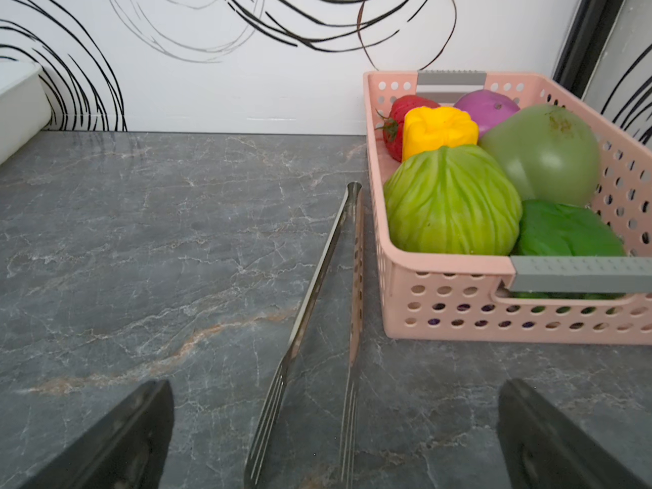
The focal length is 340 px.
Query: What is the depth gap between the gripper fingertips and the pink basket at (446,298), along the approach direction only?
Options: 845 mm | 400 mm | 90 mm | 189 mm
Result: 90 mm
Query: Is my end effector aligned on the pink basket inside 50 mm?
Options: No | Yes
Result: No
